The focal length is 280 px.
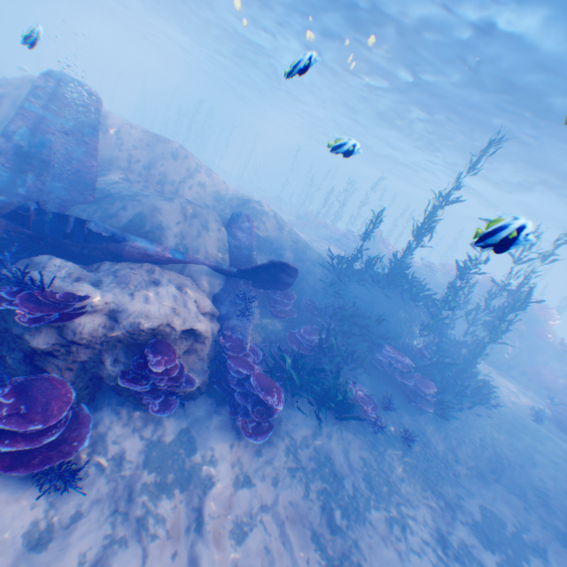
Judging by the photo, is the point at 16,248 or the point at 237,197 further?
the point at 237,197

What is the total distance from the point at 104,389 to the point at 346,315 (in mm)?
7772

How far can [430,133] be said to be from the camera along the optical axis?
24.8 metres

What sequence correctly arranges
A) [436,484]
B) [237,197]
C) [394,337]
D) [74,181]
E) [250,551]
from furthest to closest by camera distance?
[237,197] > [394,337] > [74,181] > [436,484] > [250,551]

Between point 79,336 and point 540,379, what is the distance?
21.0 metres

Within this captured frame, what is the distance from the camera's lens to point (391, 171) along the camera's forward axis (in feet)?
165

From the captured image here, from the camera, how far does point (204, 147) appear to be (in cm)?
4950

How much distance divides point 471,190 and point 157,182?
3906cm

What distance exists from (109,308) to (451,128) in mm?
26082

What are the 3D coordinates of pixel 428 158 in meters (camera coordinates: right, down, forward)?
(16.35, -14.15, 32.00)

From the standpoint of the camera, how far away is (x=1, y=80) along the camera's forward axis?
11.6 meters

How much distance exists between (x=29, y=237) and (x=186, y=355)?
4.56 m

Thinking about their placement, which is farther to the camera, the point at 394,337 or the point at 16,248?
the point at 394,337

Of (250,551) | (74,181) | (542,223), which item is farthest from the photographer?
(542,223)

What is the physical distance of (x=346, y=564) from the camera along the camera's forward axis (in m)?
5.58

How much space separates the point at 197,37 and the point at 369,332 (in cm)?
3771

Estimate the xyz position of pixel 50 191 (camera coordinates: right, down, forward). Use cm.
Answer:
(-683, -269, 832)

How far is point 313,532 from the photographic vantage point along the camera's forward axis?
5.91m

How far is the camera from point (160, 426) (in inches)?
243

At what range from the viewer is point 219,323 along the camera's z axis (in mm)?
8125

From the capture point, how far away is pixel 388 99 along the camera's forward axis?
882 inches

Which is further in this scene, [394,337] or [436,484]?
[394,337]

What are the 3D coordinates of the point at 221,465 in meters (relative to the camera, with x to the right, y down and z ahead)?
(-1.37, 3.98, 6.20)
